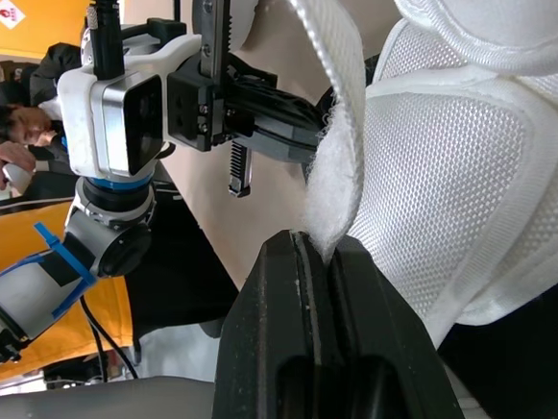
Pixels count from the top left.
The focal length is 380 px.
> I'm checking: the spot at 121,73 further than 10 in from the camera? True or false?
False.
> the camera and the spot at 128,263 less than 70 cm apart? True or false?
True.
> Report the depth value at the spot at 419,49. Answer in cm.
I'd say 14.4 cm.
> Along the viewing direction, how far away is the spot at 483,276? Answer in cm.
About 11.2 cm.
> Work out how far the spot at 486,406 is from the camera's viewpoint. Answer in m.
Looks like 0.151 m.
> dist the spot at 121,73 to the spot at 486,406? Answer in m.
About 0.209 m apart.
